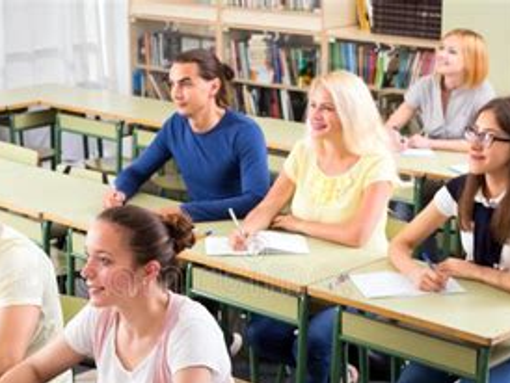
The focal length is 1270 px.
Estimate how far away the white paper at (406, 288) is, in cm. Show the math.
Edges: (354, 286), (455, 280)
Actual span ~ 31.4 cm
Apparent span = sqrt((455 - 354)**2 + (286 - 280)**2) = 101 px
Distance from the camera = focal length * actual span / apparent span = 1270 * 31.4 / 101 = 394.8 cm
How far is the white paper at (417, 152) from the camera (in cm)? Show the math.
Edges: (400, 152), (434, 153)
Actual span ~ 15.9 cm
Apparent span = sqrt((434 - 400)**2 + (153 - 152)**2) = 34 px
Distance from the camera = focal length * actual span / apparent span = 1270 * 15.9 / 34 = 593.9 cm
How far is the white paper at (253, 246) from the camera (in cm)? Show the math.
Edges: (204, 244), (307, 241)
Actual span ~ 35.9 cm
Apparent span = sqrt((307 - 204)**2 + (244 - 241)**2) = 103 px
Distance from the camera = focal length * actual span / apparent span = 1270 * 35.9 / 103 = 442.7 cm
